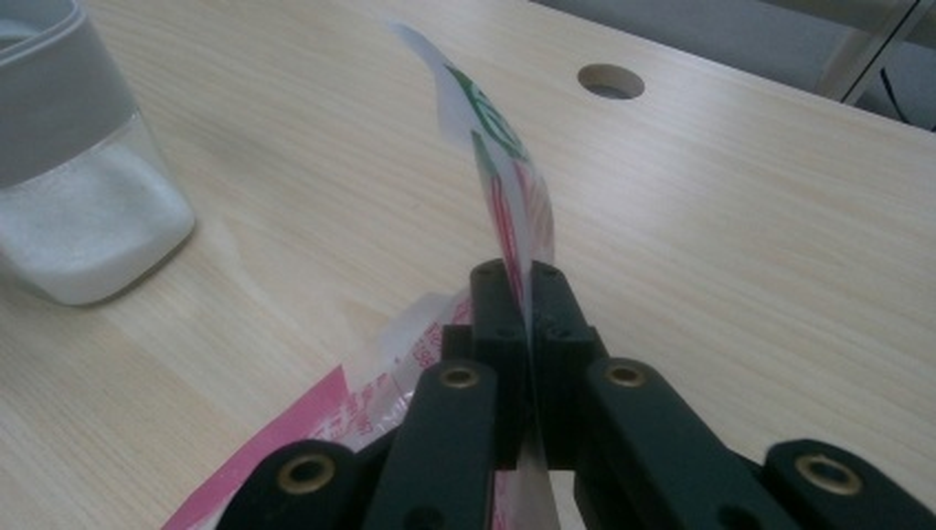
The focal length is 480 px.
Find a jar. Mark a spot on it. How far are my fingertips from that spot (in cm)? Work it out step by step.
Where the fingertips would meet: pixel (505, 293), depth ≈ 11.2 cm
Jar: pixel (76, 188), depth ≈ 17.7 cm
Ahead = object depth - fingertip depth = 17.7 - 11.2 = 6.5 cm
Right of the fingertips ≈ -15.4 cm
Down from the fingertips ≈ -3.5 cm
Distance = sqrt(ahead^2 + right^2 + down^2) = sqrt(6.5^2 + (-15.4)^2 + (-3.5)^2) = 17.1 cm
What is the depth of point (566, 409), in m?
0.08
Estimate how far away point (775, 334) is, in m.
0.22
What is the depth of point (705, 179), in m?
0.29
